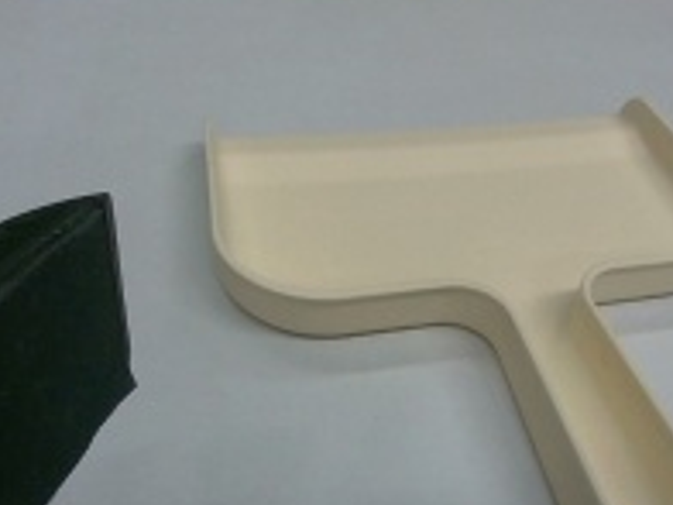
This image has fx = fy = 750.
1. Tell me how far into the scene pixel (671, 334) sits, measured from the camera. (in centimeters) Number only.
21.8
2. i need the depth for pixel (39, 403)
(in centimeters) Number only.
7.6
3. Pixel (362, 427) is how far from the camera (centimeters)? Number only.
19.4
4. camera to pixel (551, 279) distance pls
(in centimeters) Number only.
23.2
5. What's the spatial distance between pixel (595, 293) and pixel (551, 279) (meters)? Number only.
0.016
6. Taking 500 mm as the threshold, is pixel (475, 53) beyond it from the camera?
No.
